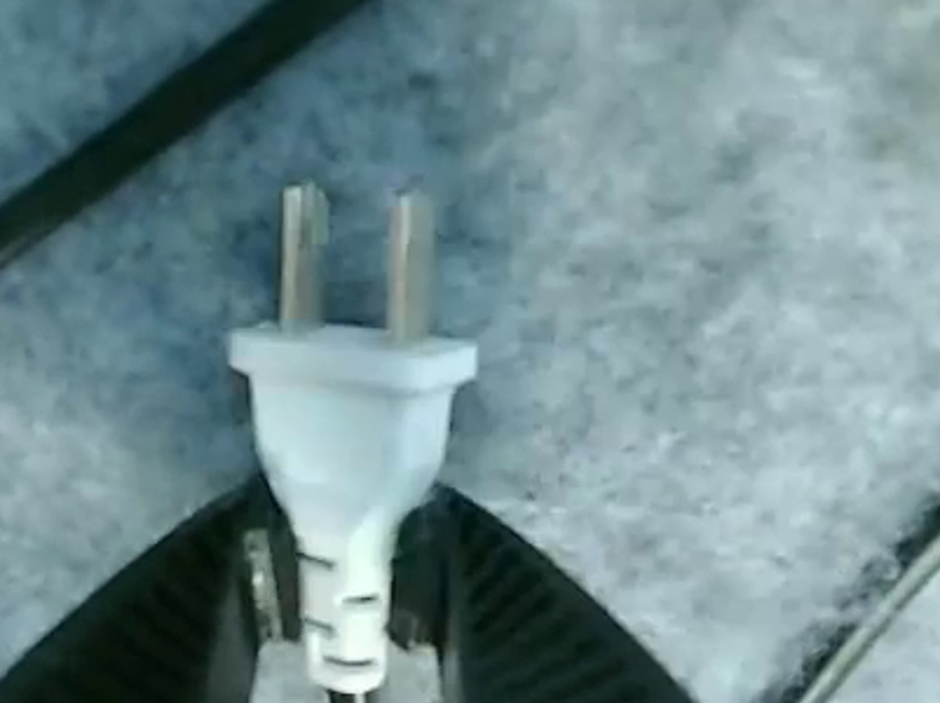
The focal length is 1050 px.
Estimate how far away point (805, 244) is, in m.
0.117
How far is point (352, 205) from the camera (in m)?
0.115
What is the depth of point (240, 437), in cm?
12.4
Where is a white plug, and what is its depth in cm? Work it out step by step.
Position in the image: (348, 399)
Edge pixels: (262, 456), (448, 409)
Size in pixels = sqrt((448 - 262)^2 + (456 - 409)^2) = 192 px
Actual size ≈ 1.9 cm
Depth = focal length * actual size / size in pixels = 1050 * 1.9 / 192 = 10.4 cm
